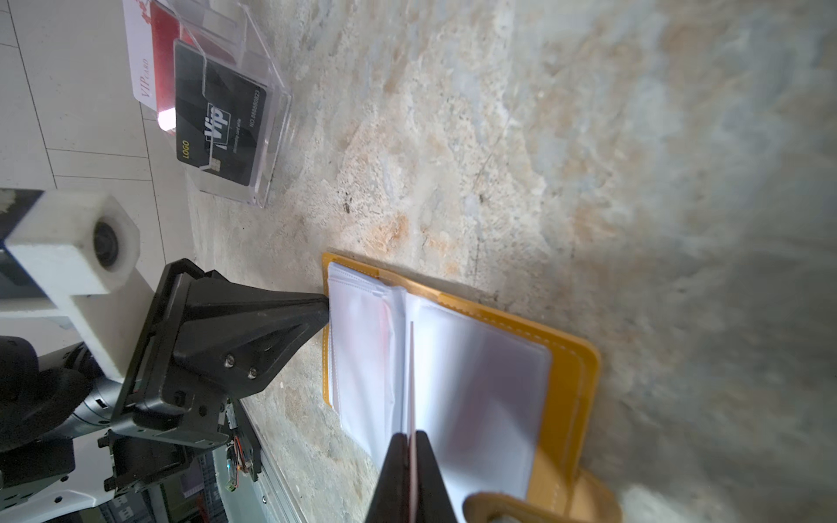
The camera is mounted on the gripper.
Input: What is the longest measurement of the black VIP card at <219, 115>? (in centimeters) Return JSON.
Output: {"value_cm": 8.3}
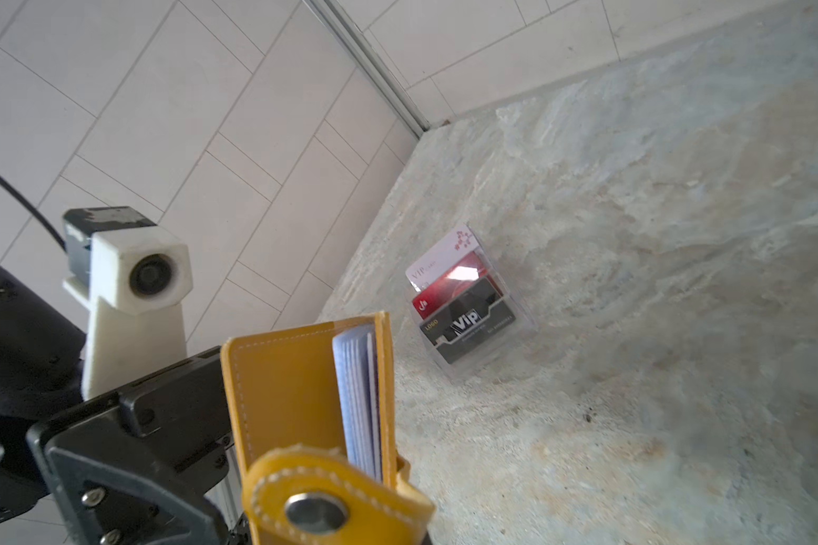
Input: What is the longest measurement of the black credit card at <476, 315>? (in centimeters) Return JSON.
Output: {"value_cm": 8.7}
